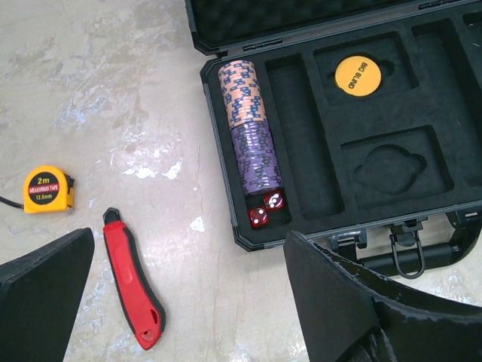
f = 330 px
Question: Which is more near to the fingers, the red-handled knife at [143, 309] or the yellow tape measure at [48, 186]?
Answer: the red-handled knife

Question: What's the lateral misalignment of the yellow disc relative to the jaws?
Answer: right 17.4 cm

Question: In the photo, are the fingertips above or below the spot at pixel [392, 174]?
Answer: below

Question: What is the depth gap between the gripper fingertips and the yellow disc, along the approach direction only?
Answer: about 23.8 cm

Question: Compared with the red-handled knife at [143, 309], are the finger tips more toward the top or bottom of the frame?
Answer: top

